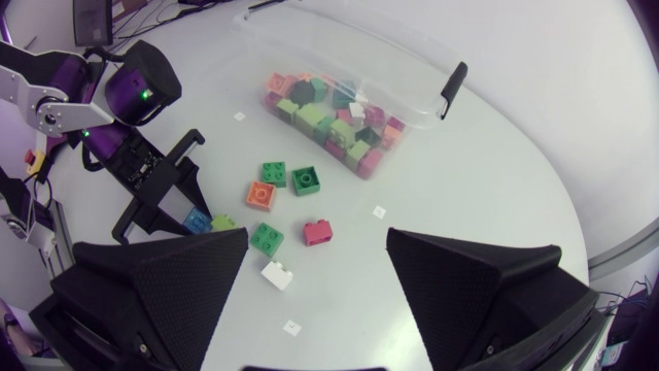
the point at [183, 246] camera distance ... 64 mm
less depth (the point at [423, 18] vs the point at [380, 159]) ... The point at [380, 159]
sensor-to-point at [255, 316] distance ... 241 mm
